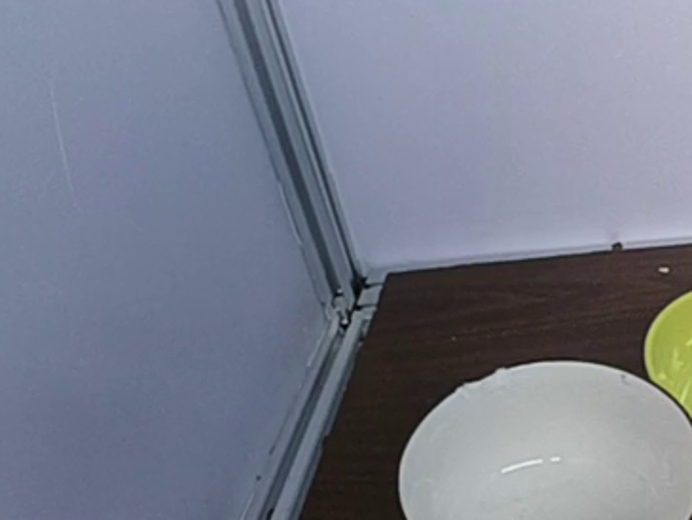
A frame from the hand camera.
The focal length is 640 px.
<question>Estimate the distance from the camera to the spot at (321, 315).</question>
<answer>51.4 centimetres</answer>
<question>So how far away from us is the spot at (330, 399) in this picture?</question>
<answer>39.3 centimetres</answer>
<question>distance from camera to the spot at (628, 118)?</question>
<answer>41.5 centimetres</answer>
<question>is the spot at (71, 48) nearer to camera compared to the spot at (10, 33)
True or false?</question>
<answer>false</answer>
